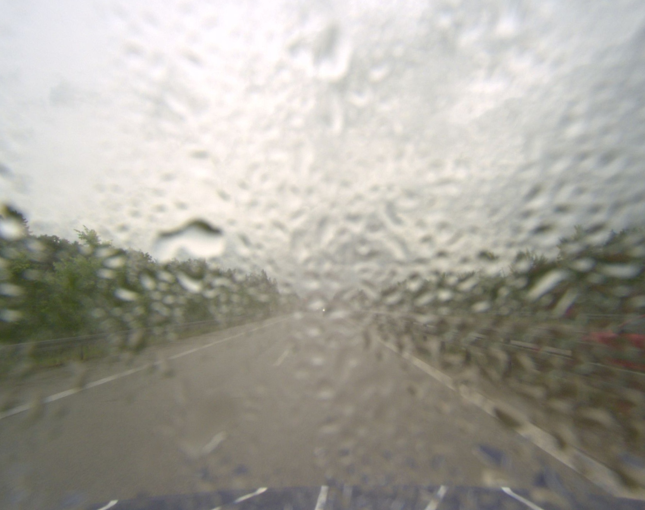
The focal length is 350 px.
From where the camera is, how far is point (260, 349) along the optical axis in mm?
13430

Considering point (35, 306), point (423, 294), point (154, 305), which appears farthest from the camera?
point (423, 294)

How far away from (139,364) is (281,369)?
5.15 m

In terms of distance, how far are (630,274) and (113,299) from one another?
104ft

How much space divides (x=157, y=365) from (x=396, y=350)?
24.8ft

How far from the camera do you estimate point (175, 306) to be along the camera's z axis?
2664cm

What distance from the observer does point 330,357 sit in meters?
10.2

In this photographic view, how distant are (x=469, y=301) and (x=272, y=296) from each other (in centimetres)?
4365

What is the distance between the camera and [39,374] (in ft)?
31.0

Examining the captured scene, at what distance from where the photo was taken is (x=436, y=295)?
2323 inches

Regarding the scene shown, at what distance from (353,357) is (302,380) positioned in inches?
139

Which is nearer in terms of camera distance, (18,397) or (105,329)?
(18,397)

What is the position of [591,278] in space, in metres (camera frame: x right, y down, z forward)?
(19.69, 1.80, 25.67)

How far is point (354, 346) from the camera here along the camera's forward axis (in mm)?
13042

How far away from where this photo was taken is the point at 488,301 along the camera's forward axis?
40.8 metres

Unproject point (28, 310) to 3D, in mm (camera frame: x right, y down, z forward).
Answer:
(-11342, 2180, 13549)

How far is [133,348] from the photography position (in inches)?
647

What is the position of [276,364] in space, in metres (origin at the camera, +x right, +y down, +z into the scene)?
(-1.30, 3.10, 9.60)

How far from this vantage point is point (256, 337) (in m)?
18.7

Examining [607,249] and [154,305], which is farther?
[607,249]

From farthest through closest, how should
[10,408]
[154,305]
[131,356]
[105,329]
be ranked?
[154,305] > [105,329] > [131,356] > [10,408]

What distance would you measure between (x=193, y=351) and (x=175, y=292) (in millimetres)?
13180

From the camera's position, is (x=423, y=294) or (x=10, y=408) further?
(x=423, y=294)
